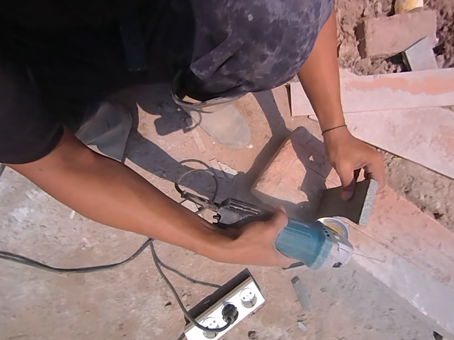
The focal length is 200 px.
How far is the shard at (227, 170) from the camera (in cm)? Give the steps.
Edge pixels: (218, 161), (233, 178)
Real span ≈ 6.1 cm
Span in pixels = √((233 - 218)² + (178 - 161)²) = 23 px
Depth = focal length × real span / span in pixels = 200 × 6.1 / 23 = 53.0 cm
